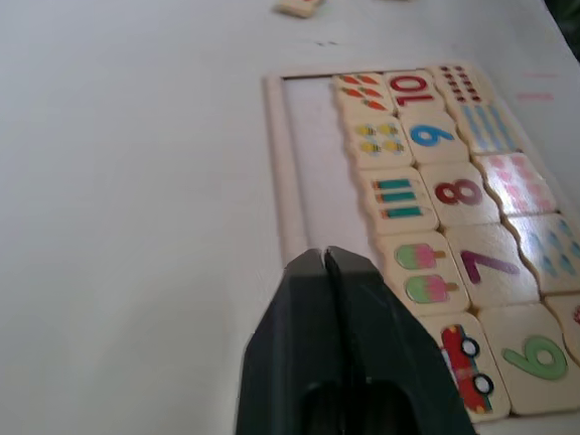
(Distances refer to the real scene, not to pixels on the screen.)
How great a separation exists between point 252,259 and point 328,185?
0.050 m

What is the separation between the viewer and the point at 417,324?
6.9cm

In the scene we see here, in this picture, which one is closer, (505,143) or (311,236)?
(311,236)

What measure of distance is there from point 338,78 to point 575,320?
6.35 inches

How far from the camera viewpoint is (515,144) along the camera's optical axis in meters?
0.198

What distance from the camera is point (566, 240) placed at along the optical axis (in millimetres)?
165

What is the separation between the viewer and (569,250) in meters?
0.162

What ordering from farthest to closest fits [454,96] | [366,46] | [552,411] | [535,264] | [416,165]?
[366,46] > [454,96] > [416,165] > [535,264] > [552,411]

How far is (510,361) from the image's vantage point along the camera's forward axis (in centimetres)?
13.5

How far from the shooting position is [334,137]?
0.656 ft

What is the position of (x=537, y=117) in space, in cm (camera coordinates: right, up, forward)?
(13.5, 5.5, 21.5)

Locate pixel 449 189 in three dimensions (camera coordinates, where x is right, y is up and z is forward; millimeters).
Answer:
(72, 12, 178)

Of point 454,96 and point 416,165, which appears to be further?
point 454,96

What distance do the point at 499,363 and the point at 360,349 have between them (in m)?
0.099

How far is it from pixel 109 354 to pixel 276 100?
148mm

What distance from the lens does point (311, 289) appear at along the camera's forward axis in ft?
0.251

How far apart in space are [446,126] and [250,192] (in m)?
0.107

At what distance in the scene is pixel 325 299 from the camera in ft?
0.241

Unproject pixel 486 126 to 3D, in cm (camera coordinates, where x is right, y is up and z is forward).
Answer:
(10.2, 4.7, 20.4)

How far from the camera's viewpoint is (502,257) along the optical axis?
15.9cm

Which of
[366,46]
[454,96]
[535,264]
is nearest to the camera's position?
[535,264]

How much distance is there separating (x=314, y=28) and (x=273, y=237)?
0.537 ft
